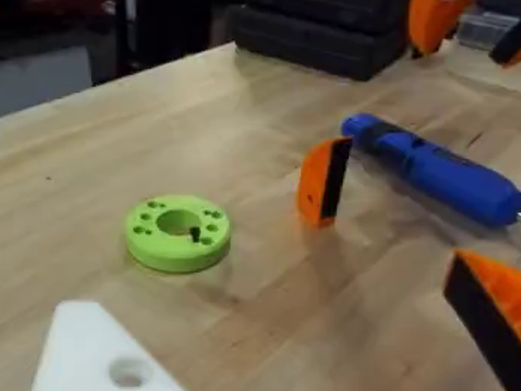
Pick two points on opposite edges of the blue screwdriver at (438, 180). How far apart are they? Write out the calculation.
Physical span ≈ 4.4 cm
Endpoints: (431, 196), (452, 153)
Span in the image = √((452 − 431)² + (196 − 153)²) = 48 px
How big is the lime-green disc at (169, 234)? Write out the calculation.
Physical span ≈ 8.5 cm
Endpoints: (126, 234), (229, 234)
Span in the image = 229 − 126 = 103 px
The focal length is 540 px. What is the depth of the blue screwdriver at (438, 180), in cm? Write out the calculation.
Depth = focal length × physical span ÷ span in the image = 540 × 4.4 ÷ 48 = 49.5 cm
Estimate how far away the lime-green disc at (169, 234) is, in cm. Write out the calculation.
Depth = focal length × physical span ÷ span in the image = 540 × 8.5 ÷ 103 = 44.6 cm
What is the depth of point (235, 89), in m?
0.745
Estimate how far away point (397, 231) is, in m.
0.496
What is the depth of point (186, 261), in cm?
43.3
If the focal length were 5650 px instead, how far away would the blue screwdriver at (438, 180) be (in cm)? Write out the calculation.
Depth = focal length × physical span ÷ span in the image = 5650 × 4.4 ÷ 48 = 517.9 cm
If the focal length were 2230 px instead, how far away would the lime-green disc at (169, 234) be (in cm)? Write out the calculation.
Depth = focal length × physical span ÷ span in the image = 2230 × 8.5 ÷ 103 = 184.0 cm
